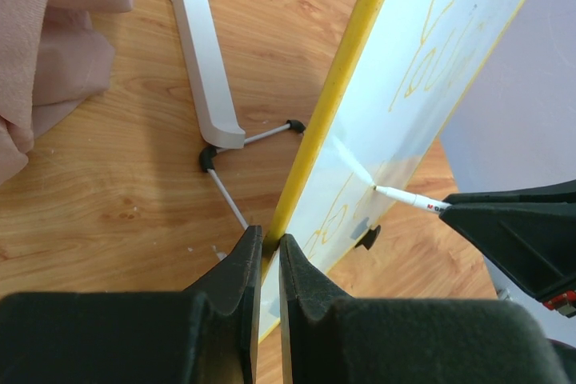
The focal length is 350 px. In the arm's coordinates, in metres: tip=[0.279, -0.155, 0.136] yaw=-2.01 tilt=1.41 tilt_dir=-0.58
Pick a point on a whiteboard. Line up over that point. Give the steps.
Whiteboard: pixel (418, 43)
Spot straight below the gripper: (151, 286)
Offset right in the image ≈ 0.014 m
Offset up in the image ≈ 0.065 m
Image right, in the arm's axes = (cos(yaw), sin(yaw)) = (cos(-2.01), sin(-2.01)) = (-0.425, -0.905)
Image up, in the arm's axes = (-sin(yaw), cos(yaw)) = (0.905, -0.425)
Move = offset right × image right + offset up × image up = 0.014 × (-0.425, -0.905) + 0.065 × (0.905, -0.425) = (0.053, -0.040) m
Goal = tip + move = (0.279, -0.155) + (0.053, -0.040) = (0.332, -0.195) m
Length of the move = √(0.053² + (-0.040)²) = 0.066 m
Already lined up (within 0.02 m)? 0.066 ≥ 0.02, so no
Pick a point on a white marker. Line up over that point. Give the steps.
White marker: pixel (434, 206)
Spot straight below the gripper: (151, 286)
Offset right in the image ≈ 0.143 m
Offset up in the image ≈ 0.057 m
Image right, in the arm's axes = (cos(yaw), sin(yaw)) = (cos(-2.01), sin(-2.01)) = (-0.425, -0.905)
Image up, in the arm's axes = (-sin(yaw), cos(yaw)) = (0.905, -0.425)
Move = offset right × image right + offset up × image up = 0.143 × (-0.425, -0.905) + 0.057 × (0.905, -0.425) = (-0.009, -0.154) m
Goal = tip + move = (0.279, -0.155) + (-0.009, -0.154) = (0.270, -0.309) m
Length of the move = √((-0.009)² + (-0.154)²) = 0.154 m
Already lined up (within 0.02 m)? 0.154 ≥ 0.02, so no
